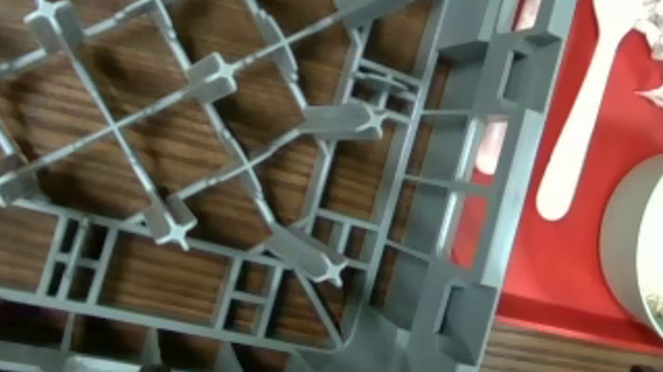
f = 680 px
Camera-to-spot at column 626, row 285 range? Measure in cm. Reply in plain English.
Answer:
34.1 cm or so.
Quick one: depth of the spot at column 393, row 248? Measure in cm. Reply in plain English.
Answer:
Maybe 32.0 cm.
which of the spot at column 649, row 48 and the spot at column 140, row 111 does the camera see from farther away
Reply in plain English.
Answer:
The spot at column 649, row 48 is the more distant one.
